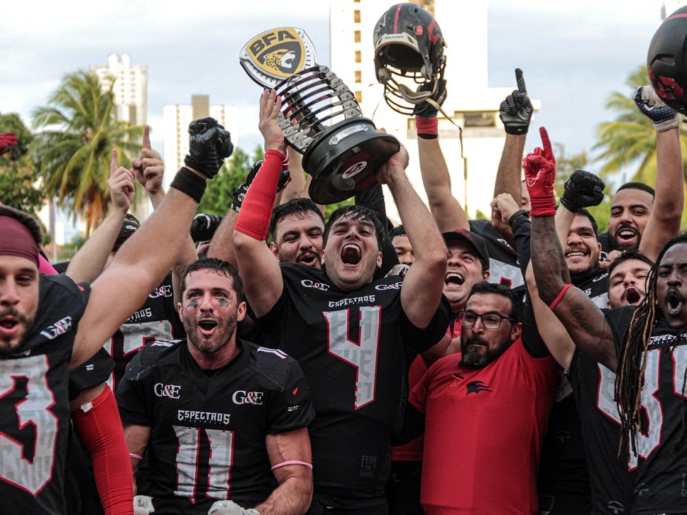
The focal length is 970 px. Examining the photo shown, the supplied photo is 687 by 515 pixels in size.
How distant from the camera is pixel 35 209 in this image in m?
42.0

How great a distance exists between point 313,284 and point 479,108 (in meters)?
55.0

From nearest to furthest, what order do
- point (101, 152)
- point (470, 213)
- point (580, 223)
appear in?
point (580, 223) < point (101, 152) < point (470, 213)

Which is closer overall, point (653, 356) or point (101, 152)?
point (653, 356)

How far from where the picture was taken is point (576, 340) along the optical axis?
4491 millimetres

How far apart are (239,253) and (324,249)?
572 mm

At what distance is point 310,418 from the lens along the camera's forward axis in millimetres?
4537

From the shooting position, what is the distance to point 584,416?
4596 mm

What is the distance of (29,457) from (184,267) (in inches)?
80.1

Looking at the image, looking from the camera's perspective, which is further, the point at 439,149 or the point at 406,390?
the point at 439,149

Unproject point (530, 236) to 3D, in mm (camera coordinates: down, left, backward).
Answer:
(-104, -932, -4840)

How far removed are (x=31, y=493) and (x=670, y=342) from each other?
8.98ft

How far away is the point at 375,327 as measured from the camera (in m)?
4.89

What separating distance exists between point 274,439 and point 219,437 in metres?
0.25

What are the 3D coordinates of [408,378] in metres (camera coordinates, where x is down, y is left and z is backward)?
(0.65, -0.35, -5.23)

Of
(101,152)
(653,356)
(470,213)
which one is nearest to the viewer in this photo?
(653,356)

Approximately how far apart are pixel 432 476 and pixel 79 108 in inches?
1697

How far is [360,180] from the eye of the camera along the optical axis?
4933 millimetres

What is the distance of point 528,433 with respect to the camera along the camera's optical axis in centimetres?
486

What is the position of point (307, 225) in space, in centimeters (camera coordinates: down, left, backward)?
(-18, 21, -560)

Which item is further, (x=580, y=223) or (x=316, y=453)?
(x=580, y=223)

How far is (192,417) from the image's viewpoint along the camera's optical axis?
4.44m

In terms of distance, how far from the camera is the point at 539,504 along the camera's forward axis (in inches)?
194
